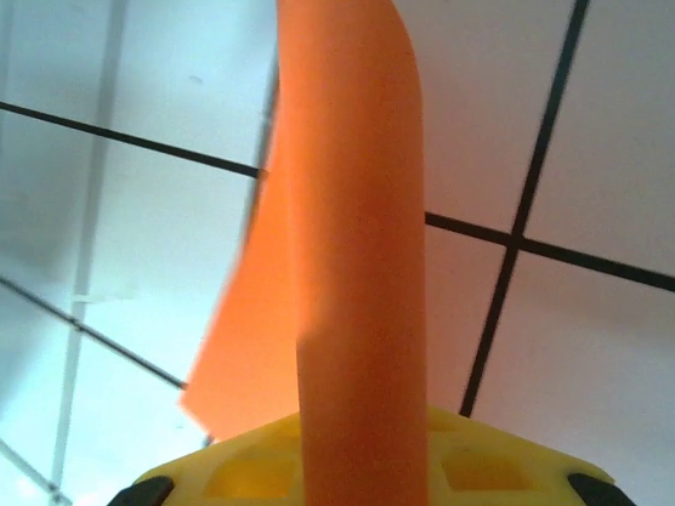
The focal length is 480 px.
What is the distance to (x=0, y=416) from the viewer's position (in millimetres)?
298

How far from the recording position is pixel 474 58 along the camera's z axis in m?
0.14

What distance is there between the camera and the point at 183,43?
20.4cm

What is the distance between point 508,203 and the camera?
5.55 inches

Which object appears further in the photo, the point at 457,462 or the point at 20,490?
the point at 20,490

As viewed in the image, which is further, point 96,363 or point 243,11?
point 96,363

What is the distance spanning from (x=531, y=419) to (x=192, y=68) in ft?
0.60

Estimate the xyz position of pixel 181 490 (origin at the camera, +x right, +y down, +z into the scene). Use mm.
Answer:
(-20, 31, 63)

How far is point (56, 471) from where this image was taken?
0.887 feet

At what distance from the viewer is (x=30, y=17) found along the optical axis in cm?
25.9

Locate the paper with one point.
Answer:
(345,197)

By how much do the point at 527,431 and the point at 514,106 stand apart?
97 millimetres

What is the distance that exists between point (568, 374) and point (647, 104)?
0.08 m

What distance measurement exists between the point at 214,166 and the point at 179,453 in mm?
130

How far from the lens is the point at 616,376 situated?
0.423 feet

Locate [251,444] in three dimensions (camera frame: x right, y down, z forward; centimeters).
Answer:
(-1.3, 2.9, 7.4)

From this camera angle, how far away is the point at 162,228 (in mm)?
217

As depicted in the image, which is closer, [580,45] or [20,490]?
[580,45]
